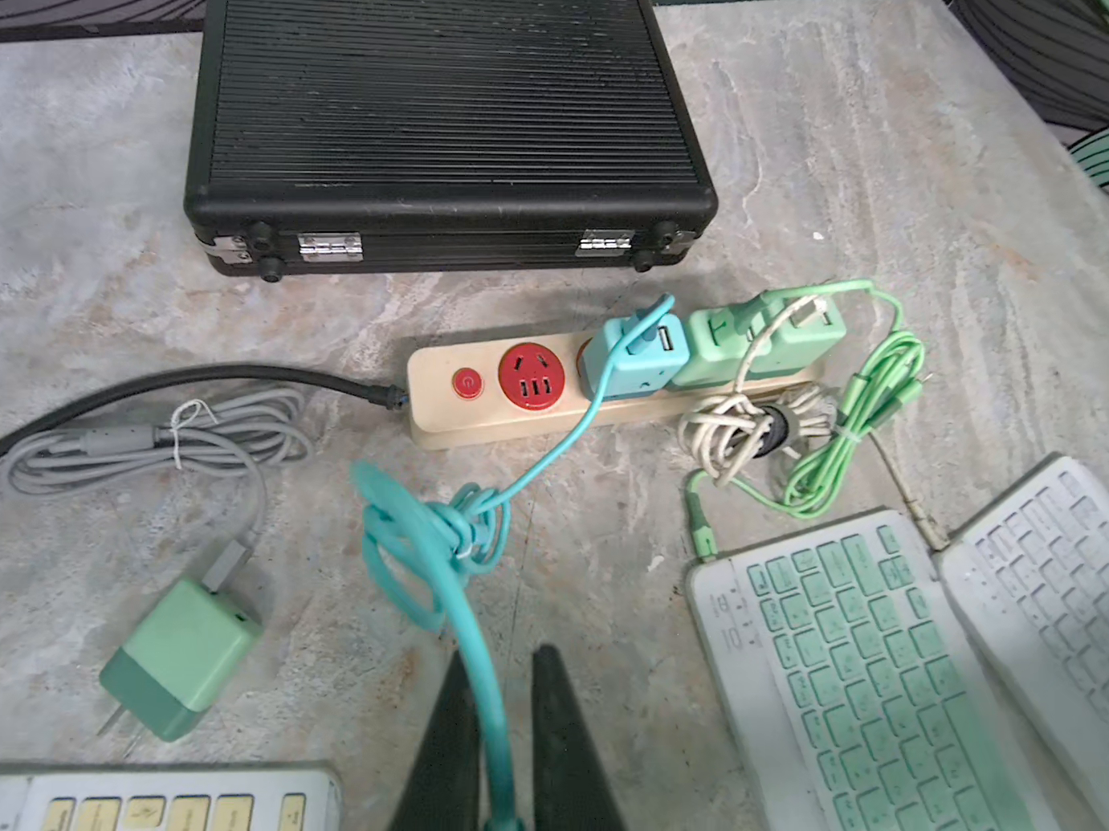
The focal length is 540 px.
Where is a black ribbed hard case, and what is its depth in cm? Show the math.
Pixel: (444, 113)
Edge pixels: (195, 109), (695, 139)
Size in pixels = √((695 - 195)² + (139 - 109)²) = 501 px
True size ≈ 28.8 cm
Distance = focal length · true size / size in pixels = 540 · 28.8 / 501 = 31.0 cm
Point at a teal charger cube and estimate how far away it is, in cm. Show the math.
Pixel: (165, 675)
Edge pixels: (140, 624), (220, 691)
Size in pixels = √((220 - 140)² + (691 - 624)²) = 104 px
True size ≈ 4.2 cm
Distance = focal length · true size / size in pixels = 540 · 4.2 / 104 = 21.8 cm
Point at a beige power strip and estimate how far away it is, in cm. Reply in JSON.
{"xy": [465, 411], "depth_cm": 28.2}
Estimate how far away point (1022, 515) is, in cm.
33.6
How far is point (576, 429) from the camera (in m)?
0.293
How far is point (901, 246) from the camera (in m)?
0.420
